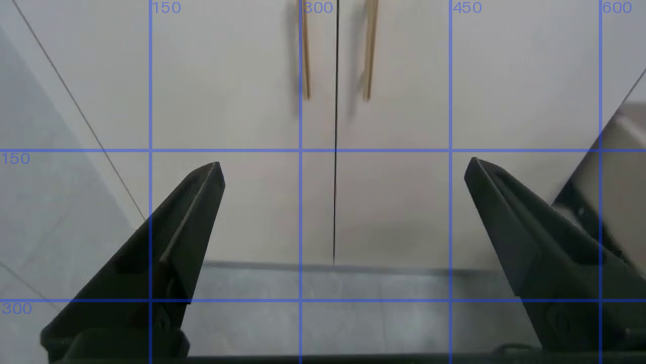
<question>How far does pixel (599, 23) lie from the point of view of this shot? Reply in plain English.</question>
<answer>I'd say 37.9 cm.</answer>
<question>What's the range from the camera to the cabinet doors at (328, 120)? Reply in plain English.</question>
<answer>48.3 cm.</answer>
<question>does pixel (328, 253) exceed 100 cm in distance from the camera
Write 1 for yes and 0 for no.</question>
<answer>0</answer>
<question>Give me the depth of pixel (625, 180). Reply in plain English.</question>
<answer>Roughly 48.5 cm from the viewpoint.</answer>
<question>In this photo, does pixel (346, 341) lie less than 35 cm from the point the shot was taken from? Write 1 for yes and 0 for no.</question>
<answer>0</answer>
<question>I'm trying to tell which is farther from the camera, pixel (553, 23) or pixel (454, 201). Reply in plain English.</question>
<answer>Farther: pixel (454, 201)</answer>
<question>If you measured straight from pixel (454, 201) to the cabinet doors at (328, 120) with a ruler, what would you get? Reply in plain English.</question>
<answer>I get 28.8 cm.</answer>
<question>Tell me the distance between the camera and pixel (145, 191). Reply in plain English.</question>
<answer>The camera is 61.0 cm from pixel (145, 191).</answer>
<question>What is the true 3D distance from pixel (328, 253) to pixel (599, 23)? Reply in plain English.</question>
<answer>Approximately 56.7 cm.</answer>
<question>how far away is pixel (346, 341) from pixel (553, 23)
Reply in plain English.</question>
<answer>About 68.4 cm, straight-line.</answer>
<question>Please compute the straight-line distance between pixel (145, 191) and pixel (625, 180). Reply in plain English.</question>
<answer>Straight line: 79.2 cm.</answer>
